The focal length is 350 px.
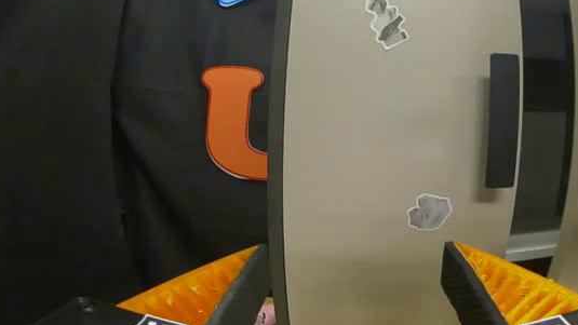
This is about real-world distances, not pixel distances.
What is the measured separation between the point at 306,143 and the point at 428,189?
131mm

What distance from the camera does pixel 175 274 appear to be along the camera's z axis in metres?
0.90

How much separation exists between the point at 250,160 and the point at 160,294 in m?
0.71

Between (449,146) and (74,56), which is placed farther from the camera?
(74,56)

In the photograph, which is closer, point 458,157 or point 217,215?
point 458,157

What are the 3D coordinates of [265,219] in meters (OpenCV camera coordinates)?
(-0.062, 0.160, 0.844)

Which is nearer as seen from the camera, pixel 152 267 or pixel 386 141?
pixel 386 141

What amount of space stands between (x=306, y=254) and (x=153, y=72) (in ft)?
2.13

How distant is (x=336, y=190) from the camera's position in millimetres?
340

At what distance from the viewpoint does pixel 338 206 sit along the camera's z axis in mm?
343

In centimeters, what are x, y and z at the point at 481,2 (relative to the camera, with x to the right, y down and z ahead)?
(18.8, -17.8, 26.9)

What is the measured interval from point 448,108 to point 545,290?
0.823 ft

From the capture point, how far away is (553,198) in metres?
0.56

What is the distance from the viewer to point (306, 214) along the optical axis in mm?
352

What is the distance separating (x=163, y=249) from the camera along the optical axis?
88.2 centimetres

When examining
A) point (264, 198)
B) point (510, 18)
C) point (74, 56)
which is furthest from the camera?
point (264, 198)

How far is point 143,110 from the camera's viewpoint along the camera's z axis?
31.42 inches

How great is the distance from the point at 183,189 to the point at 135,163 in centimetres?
14.5

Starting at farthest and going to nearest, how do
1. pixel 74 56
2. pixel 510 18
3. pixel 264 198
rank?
pixel 264 198 > pixel 74 56 > pixel 510 18

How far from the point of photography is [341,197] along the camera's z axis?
1.115ft

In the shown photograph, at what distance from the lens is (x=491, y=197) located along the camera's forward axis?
1.006ft

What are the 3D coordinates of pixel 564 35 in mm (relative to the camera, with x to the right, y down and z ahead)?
(527, -263, 467)

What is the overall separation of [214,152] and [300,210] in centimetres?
51.7
